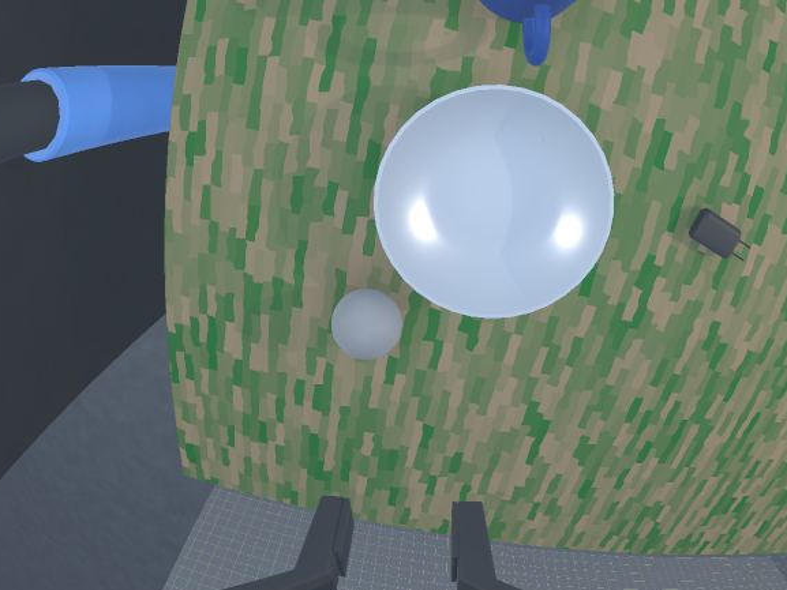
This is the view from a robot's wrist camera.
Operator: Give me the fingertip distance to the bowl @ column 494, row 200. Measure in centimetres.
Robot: Roughly 29.4 centimetres
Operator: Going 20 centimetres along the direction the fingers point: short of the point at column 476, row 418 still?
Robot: Yes
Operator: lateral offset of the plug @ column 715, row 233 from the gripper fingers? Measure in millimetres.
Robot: 231 millimetres right
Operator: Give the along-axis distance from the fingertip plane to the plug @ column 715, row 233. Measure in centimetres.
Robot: Roughly 27.6 centimetres
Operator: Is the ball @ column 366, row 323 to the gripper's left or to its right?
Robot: Left
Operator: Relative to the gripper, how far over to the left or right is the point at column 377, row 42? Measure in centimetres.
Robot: 4.2 centimetres left
